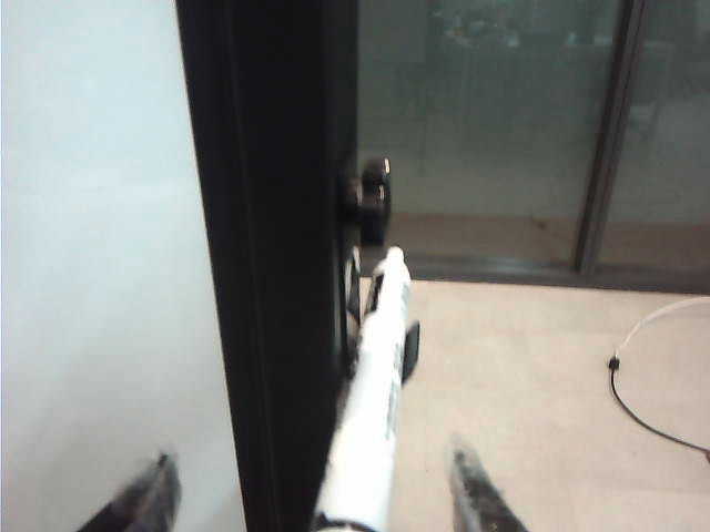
Want to know: the white marker near x=383, y=288 or the pen near x=372, y=411, nearer the gripper tips?
pen
